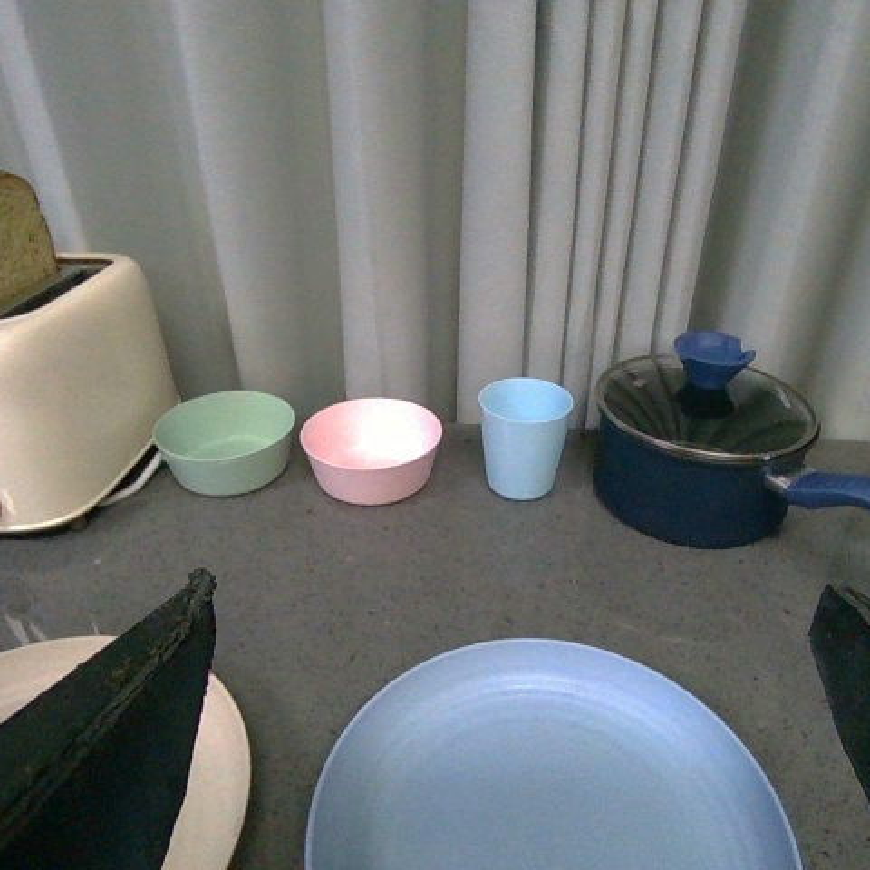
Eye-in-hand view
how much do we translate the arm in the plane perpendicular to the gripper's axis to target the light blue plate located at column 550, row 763 0.044 m right / 0.266 m down
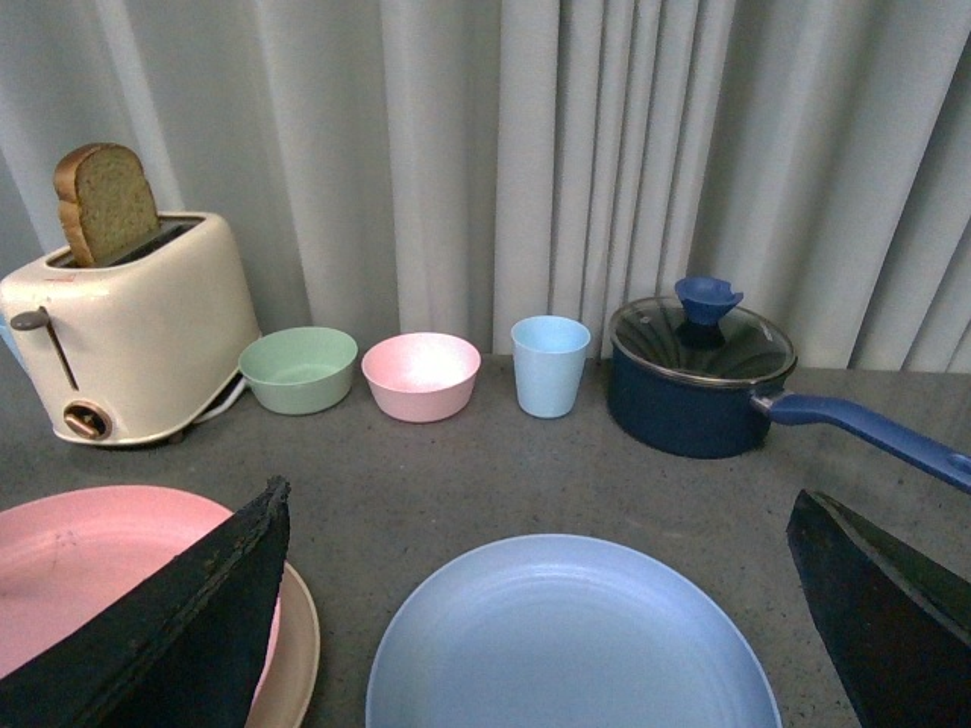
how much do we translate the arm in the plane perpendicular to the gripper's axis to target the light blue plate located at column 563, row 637 0.040 m right / 0.265 m down
